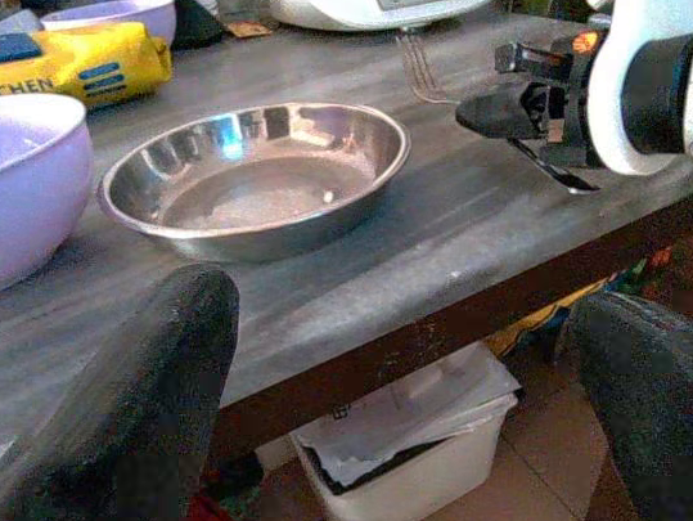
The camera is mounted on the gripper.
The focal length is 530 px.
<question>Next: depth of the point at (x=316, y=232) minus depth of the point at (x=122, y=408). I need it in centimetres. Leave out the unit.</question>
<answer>17.5</answer>
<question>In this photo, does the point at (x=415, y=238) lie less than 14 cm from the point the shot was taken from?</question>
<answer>No.</answer>
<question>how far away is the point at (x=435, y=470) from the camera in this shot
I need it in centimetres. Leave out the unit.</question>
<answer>77.2</answer>
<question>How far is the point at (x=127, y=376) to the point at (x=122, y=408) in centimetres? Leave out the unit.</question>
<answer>0.5</answer>
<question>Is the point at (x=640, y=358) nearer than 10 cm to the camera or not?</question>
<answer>Yes.</answer>
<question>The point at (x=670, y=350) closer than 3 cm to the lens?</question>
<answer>No.</answer>
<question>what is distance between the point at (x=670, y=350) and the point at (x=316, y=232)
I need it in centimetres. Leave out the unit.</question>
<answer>17.7</answer>
